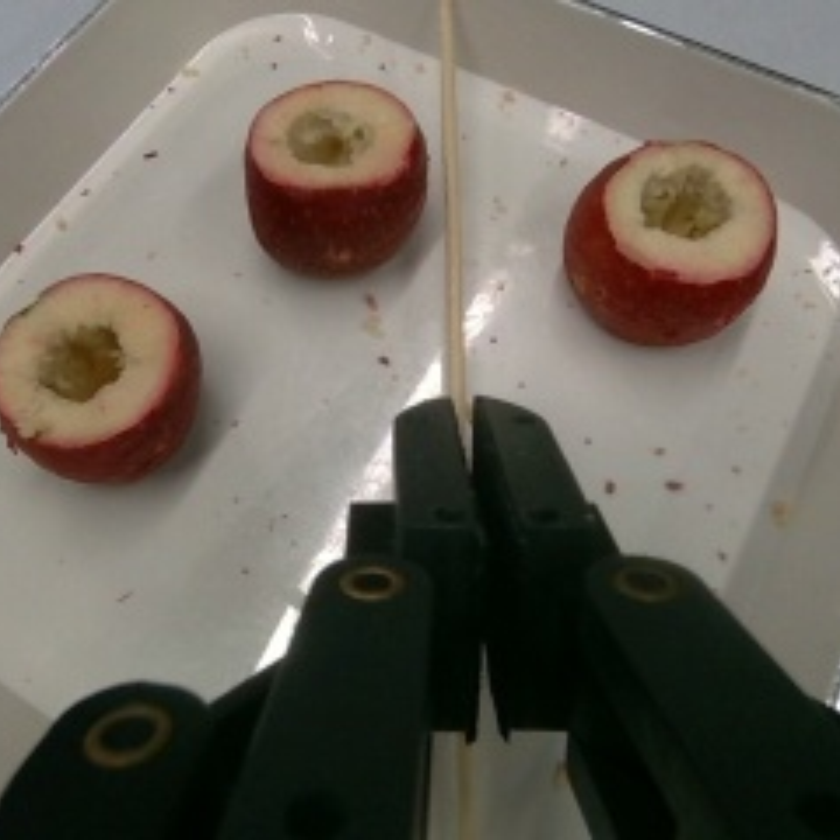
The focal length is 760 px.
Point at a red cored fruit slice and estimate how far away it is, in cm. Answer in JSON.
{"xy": [673, 222], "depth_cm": 11.9}
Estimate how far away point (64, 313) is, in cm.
10.8
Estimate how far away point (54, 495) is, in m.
0.117
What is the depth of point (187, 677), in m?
0.106
